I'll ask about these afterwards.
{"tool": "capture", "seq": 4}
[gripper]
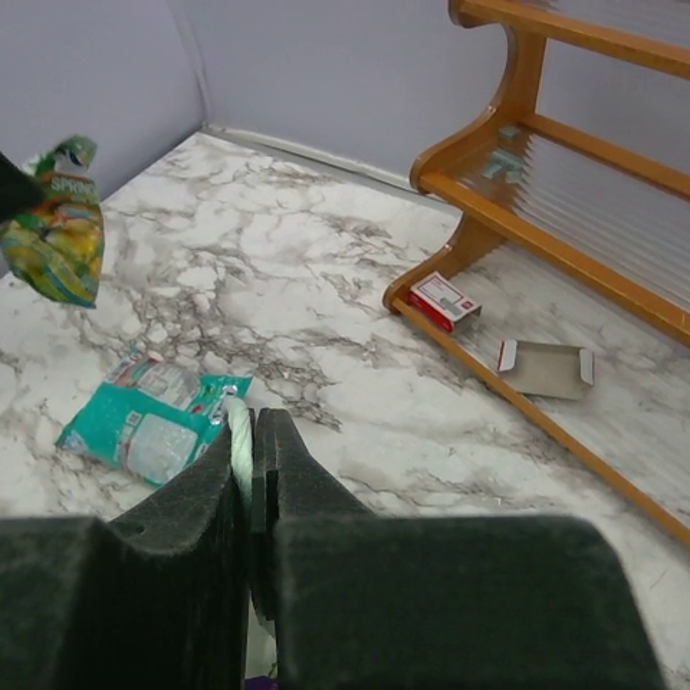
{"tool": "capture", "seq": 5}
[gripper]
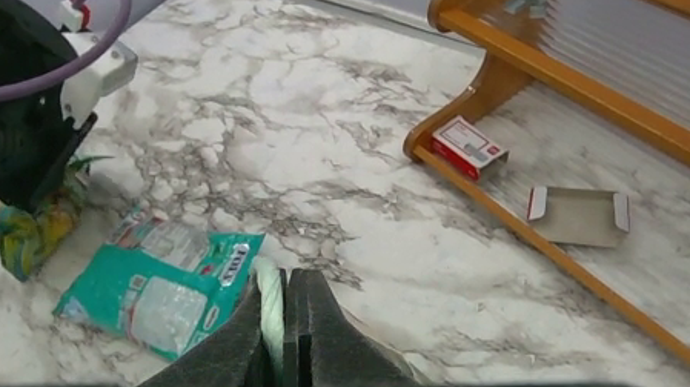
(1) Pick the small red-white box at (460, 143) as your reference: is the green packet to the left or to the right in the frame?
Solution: left
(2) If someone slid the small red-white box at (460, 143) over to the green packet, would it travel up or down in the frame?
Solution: down
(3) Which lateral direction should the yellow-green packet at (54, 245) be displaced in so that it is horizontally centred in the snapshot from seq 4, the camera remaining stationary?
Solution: right
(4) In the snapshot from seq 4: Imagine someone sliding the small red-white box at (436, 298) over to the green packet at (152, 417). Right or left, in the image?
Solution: left
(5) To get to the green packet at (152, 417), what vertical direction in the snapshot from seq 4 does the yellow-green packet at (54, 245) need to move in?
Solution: down
